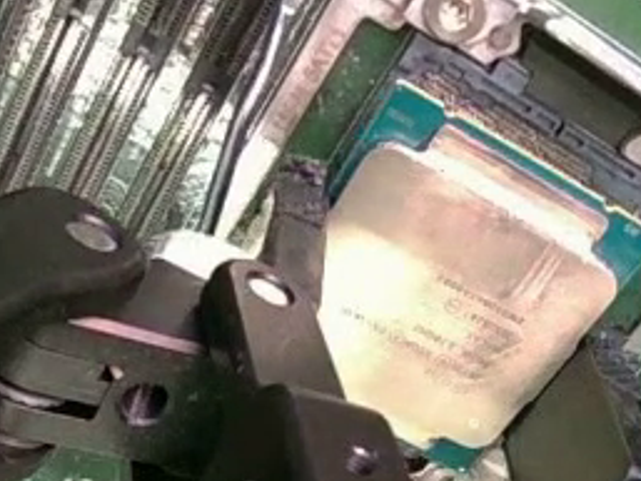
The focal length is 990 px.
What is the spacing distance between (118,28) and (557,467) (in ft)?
0.288

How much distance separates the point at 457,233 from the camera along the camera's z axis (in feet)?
0.467

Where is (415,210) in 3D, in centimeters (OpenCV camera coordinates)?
(1.3, -0.4, 14.2)

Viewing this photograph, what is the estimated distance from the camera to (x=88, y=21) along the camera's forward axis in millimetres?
146

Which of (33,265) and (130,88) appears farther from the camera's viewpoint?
(130,88)

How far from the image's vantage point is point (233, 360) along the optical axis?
101 millimetres

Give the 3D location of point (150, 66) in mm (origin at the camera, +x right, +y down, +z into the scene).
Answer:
(-24, -25, 148)

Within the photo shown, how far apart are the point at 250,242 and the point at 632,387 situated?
63 millimetres

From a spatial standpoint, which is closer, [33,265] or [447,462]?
[33,265]

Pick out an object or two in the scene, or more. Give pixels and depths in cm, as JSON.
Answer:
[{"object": "cpu", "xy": [465, 292], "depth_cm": 14.6}]

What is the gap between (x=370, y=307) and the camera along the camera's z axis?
0.147m

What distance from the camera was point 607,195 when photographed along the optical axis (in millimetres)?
151

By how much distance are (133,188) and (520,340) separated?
64 mm

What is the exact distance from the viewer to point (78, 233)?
107 millimetres

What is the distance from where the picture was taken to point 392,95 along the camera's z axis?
14.3 centimetres

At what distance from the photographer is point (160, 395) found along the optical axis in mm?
109

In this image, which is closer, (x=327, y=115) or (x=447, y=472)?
(x=327, y=115)

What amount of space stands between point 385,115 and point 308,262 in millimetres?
30
